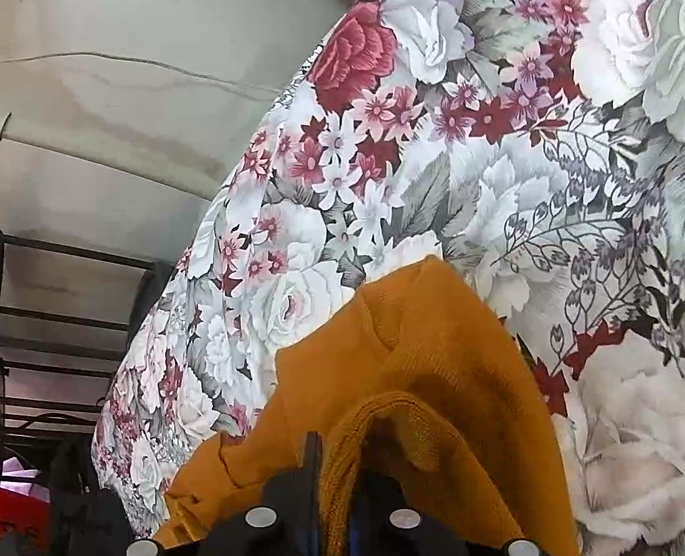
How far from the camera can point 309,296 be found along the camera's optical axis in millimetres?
197

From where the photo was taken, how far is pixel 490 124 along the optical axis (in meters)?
0.135

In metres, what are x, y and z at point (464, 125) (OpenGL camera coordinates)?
(0.049, 0.064, -0.142)

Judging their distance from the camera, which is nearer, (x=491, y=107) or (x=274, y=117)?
(x=491, y=107)

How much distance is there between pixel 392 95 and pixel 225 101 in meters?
0.545

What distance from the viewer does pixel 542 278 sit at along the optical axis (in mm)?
120

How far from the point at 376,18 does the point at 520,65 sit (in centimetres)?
7.5

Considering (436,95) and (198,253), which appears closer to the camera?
(436,95)

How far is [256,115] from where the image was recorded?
2.104 feet

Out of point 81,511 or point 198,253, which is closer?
point 198,253

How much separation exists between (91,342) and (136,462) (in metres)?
0.686

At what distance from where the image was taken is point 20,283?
69.1 cm

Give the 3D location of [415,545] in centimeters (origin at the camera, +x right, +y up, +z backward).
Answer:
(1.5, -5.2, -6.2)

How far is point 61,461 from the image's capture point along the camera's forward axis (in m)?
0.459

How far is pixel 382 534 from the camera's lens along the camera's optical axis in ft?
0.222

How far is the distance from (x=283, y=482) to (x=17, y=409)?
129.1 cm

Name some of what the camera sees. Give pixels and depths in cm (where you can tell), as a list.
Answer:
- garment [411,346]: 12.3 cm
- floral sheet [609,171]: 10.3 cm
- black metal rack [36,333]

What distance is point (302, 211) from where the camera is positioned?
0.192 metres
